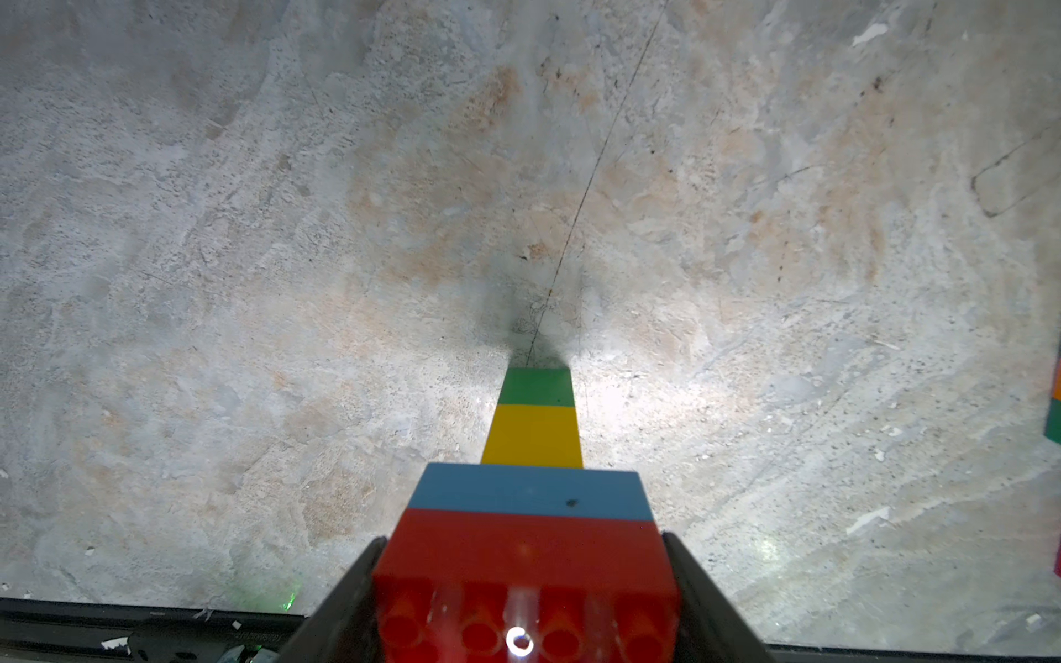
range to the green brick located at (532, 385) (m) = 0.166
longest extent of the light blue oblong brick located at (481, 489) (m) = 0.062
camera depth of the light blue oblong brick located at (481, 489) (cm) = 10.1
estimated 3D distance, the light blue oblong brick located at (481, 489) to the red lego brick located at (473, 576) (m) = 0.026
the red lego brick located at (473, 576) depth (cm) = 7.6
